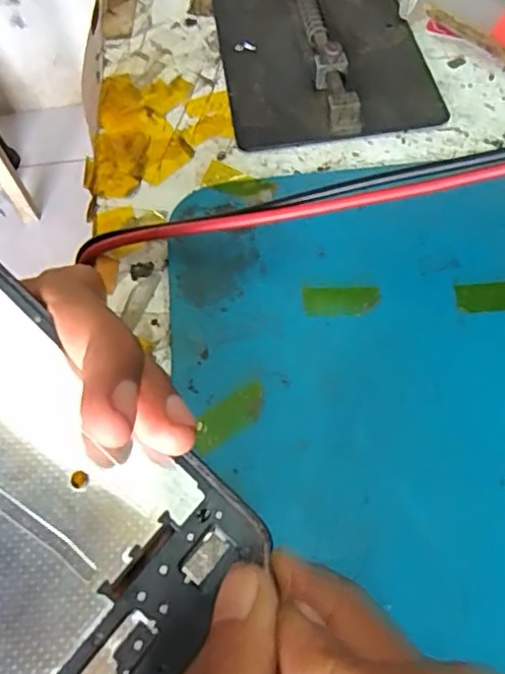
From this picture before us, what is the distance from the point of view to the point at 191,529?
149 mm

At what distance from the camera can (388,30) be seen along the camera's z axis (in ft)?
0.799

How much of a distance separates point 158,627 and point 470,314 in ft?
0.384

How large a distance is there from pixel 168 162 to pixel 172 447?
0.116m

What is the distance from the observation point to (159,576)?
14.5cm

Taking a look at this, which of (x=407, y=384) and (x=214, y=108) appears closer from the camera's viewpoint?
(x=407, y=384)

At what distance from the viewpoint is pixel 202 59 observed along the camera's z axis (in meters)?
0.243

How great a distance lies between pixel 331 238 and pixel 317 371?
0.152 ft

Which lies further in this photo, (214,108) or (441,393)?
(214,108)

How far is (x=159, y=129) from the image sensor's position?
226 mm

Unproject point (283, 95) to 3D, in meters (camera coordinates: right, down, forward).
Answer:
(0.012, -0.094, 0.228)

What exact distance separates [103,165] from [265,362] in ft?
0.324

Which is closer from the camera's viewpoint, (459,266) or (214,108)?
(459,266)

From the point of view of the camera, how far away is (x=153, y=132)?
226 millimetres

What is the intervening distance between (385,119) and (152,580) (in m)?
0.169

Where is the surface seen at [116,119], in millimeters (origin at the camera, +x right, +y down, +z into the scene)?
(-52, -84, 228)

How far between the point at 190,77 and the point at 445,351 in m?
0.149

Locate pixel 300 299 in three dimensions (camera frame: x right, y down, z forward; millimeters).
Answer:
(15, -12, 186)

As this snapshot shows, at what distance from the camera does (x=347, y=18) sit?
0.247 meters

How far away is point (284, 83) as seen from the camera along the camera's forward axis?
23.1cm

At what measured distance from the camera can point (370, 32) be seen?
242 millimetres
